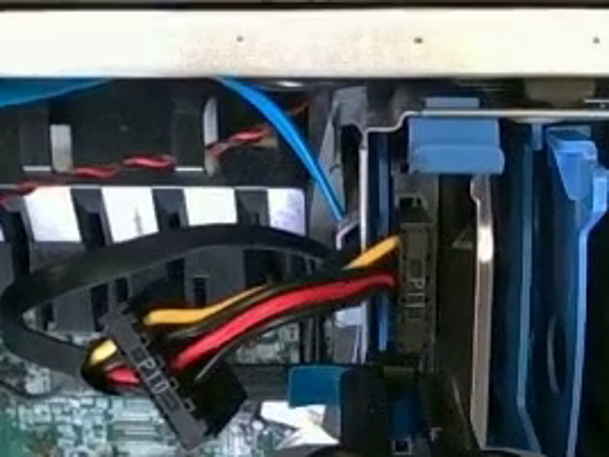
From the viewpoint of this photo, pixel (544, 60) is 139 millimetres away.
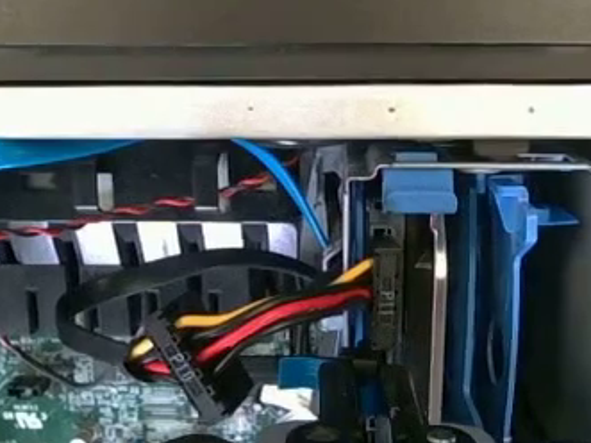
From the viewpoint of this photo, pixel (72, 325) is 235 millimetres away.
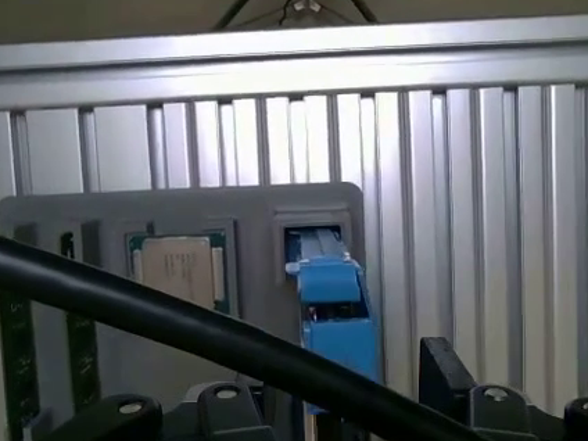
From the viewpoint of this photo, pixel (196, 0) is 1149 millimetres away.
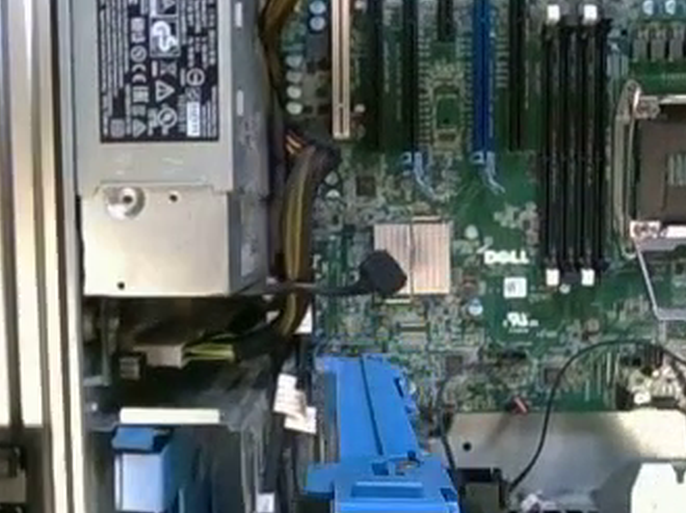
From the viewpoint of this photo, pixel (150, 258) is 345 millimetres away.
